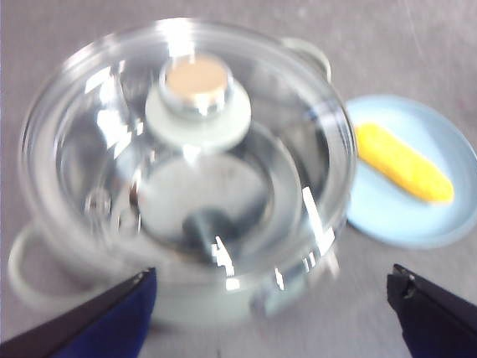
[request] To bring the plate at (x=383, y=211) to the lid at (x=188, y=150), should the robot move it toward the left or the right side of the image?
[reply] left
[request] Assuming the camera doesn't move, which way should the yellow corn be pushed sideways so it sits in the horizontal centre of the image?
[reply] left
[request] From what you can see on screen, is the lid up or down from the plate at (x=383, y=211)?
[reply] up
